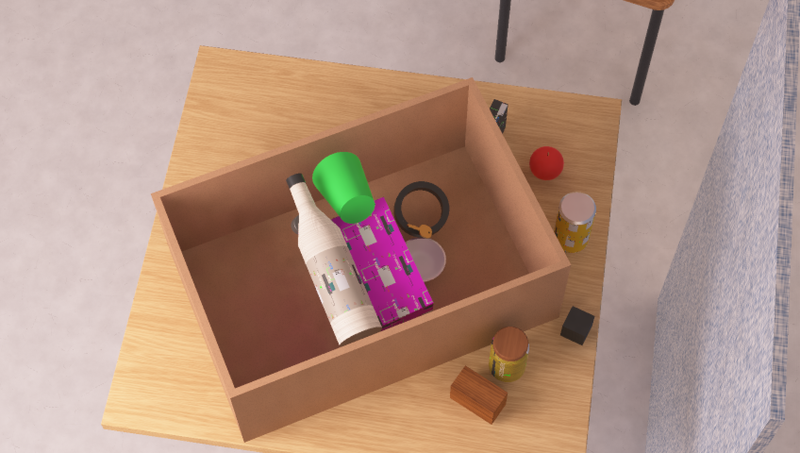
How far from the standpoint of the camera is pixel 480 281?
2629 millimetres

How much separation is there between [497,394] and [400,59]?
5.371 feet

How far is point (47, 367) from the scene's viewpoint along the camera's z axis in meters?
3.527

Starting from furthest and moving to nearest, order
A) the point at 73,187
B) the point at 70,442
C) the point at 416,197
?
the point at 73,187 → the point at 70,442 → the point at 416,197

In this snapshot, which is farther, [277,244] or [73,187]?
[73,187]

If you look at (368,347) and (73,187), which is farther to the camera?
(73,187)

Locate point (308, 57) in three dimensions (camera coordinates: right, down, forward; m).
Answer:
(-0.247, -0.459, 3.930)

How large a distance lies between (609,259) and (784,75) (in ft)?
4.762

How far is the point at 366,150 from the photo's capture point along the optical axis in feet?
8.583

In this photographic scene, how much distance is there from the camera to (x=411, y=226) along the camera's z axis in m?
2.597

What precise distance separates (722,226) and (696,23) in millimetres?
1428

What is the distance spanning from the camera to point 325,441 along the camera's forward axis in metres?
2.497

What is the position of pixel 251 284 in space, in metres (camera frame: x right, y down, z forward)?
(-0.269, 0.105, 2.629)

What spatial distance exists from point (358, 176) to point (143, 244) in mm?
1336

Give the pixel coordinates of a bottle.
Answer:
(332, 269)

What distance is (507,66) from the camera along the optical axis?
3.912 m

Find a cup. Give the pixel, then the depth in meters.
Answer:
[344,186], 2.460 meters

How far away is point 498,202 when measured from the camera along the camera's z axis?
2.664m

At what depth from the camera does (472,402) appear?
2479mm
